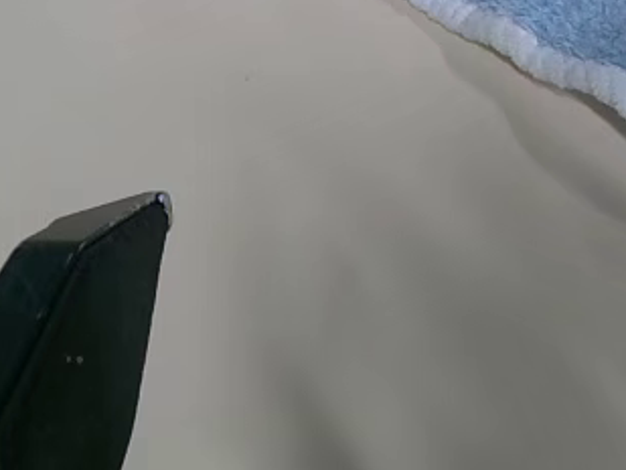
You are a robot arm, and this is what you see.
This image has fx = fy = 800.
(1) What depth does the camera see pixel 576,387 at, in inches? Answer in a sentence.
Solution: Looking through the camera, pixel 576,387 is about 6.3 in away.
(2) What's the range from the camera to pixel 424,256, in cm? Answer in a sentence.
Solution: The distance between the lens and pixel 424,256 is 18.4 cm.
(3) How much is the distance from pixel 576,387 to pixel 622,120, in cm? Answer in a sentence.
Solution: Going straight from pixel 576,387 to pixel 622,120 covers 6.3 cm.
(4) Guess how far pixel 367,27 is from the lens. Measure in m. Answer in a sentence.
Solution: Along the camera's viewing axis, pixel 367,27 is 0.215 m out.
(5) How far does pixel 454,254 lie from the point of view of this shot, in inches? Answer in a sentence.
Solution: Pixel 454,254 appears at a camera distance of 7.1 in.
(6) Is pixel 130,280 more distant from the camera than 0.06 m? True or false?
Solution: True
